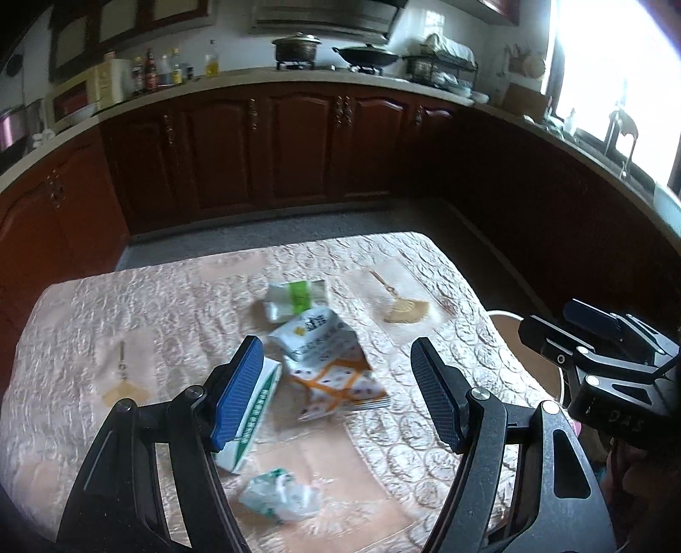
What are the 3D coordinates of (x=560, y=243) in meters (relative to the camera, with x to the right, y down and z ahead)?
(1.076, -0.169, 0.917)

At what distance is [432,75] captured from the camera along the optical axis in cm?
134.3

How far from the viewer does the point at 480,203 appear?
1.404 m

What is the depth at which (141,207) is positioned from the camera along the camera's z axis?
1057 millimetres

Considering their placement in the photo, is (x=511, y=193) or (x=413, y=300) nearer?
(x=413, y=300)

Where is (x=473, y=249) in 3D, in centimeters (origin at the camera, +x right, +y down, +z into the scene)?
(80.8, -17.0, 140.4)

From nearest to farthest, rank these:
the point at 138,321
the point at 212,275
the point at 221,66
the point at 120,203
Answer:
the point at 138,321, the point at 212,275, the point at 120,203, the point at 221,66

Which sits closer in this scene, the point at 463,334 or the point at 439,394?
the point at 439,394

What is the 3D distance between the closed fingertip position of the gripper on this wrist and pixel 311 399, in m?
0.118

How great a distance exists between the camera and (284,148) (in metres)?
1.146

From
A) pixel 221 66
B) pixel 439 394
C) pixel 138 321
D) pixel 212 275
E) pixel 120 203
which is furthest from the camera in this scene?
pixel 221 66

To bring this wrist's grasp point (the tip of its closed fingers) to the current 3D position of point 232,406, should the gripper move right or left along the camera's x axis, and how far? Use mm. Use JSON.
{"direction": "left", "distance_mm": 34}

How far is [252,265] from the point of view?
1.252 feet

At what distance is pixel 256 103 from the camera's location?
943 millimetres

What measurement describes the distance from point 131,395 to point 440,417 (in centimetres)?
31.7

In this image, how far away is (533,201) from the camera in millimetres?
1024

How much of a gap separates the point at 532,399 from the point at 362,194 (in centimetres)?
141.4

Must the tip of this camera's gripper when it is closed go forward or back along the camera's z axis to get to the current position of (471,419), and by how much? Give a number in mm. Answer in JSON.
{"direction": "back", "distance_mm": 65}

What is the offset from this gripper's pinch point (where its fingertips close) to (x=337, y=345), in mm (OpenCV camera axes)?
(1, 34, 137)

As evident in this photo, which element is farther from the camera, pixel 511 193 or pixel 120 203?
pixel 511 193

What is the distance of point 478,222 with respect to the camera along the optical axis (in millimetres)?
1460

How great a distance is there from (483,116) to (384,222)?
926 millimetres

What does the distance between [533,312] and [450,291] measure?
1103 millimetres

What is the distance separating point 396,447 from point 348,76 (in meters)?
1.335

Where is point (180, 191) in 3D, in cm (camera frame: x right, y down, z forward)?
(-78.6, -43.8, 110.0)

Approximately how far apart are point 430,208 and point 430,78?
98.1cm

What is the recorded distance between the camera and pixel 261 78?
0.863 meters
